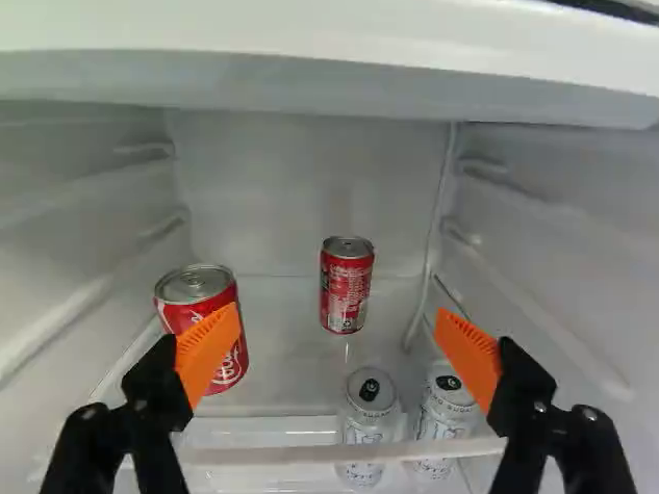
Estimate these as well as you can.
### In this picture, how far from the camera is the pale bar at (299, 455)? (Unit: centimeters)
17.5 centimeters

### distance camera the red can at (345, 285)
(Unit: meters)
0.252 meters

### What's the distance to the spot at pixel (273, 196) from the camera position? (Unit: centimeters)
35.8 centimeters

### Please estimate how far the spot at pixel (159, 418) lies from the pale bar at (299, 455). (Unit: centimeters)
12.5 centimeters

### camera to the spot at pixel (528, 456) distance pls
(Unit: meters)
0.078 meters

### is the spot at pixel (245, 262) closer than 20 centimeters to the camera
no

